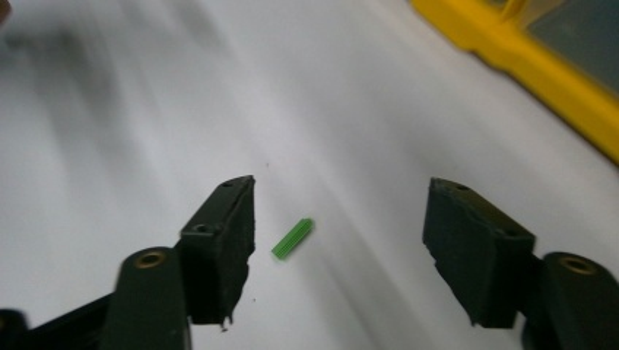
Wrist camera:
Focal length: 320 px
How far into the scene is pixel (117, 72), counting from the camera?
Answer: Depth: 22.9 cm.
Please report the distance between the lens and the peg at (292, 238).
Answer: The camera is 16.3 cm from the peg at (292, 238).
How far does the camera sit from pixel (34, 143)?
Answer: Roughly 21.1 cm.
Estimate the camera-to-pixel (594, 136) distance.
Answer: The depth is 16.0 cm.
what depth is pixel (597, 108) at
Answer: 15.3 cm.
